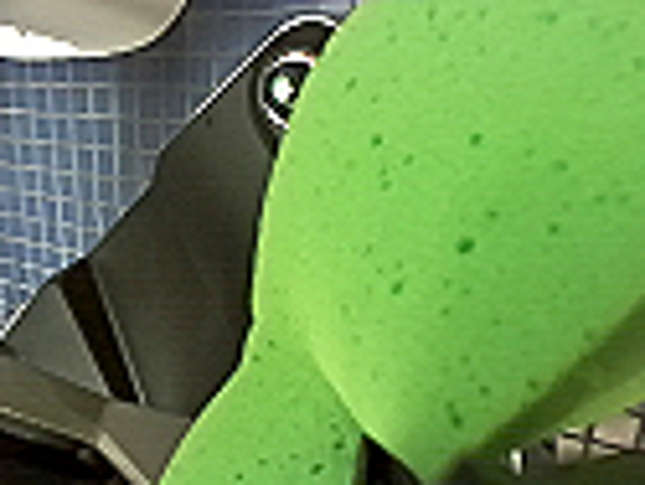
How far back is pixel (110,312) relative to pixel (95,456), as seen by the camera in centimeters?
21.8
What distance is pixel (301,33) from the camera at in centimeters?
32.8
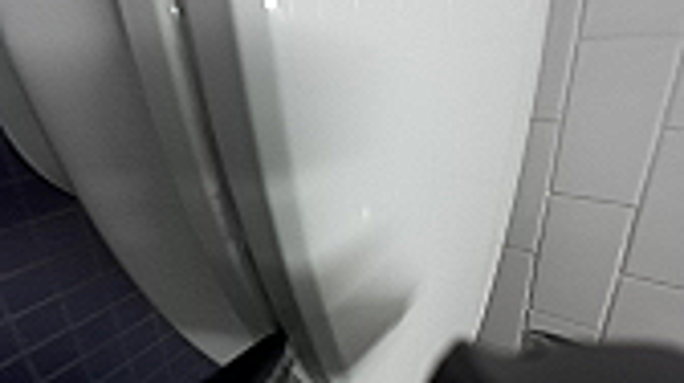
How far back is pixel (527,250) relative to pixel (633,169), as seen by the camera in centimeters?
8.2
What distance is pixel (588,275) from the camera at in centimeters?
40.5
